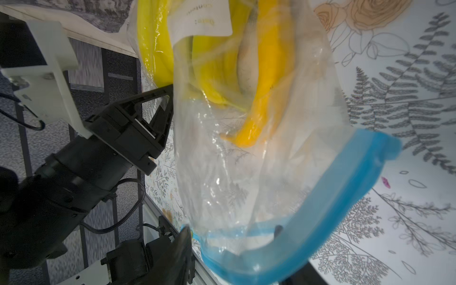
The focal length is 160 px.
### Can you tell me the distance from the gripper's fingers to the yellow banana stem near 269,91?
12.6 cm.

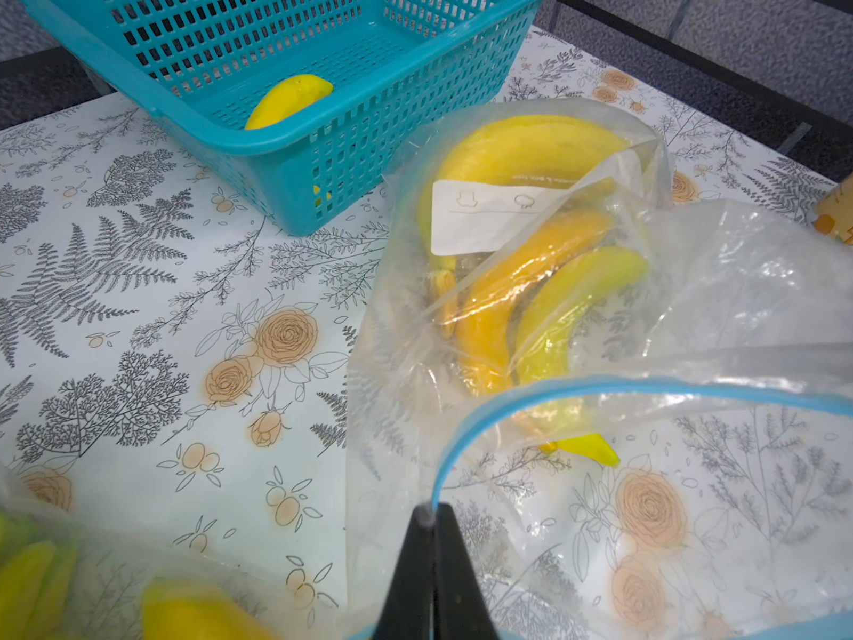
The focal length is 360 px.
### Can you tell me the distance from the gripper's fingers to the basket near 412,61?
22.8 cm.

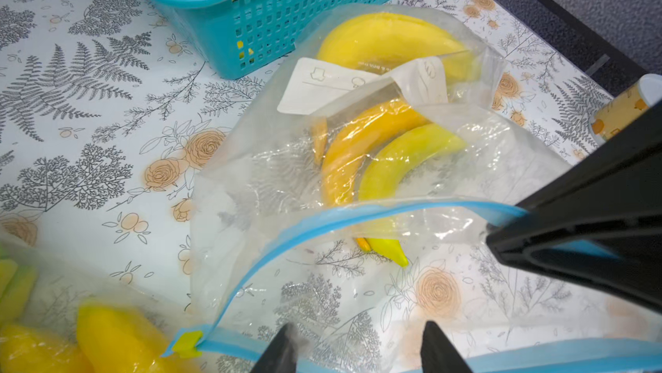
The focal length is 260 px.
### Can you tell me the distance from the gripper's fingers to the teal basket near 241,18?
23.9 cm.

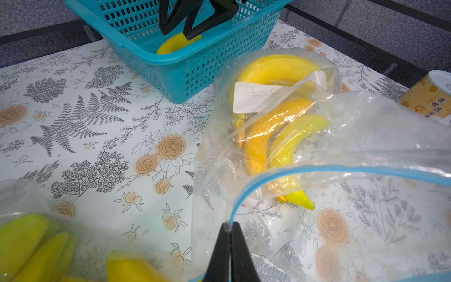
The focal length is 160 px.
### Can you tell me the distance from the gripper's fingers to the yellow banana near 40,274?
14.8 cm.

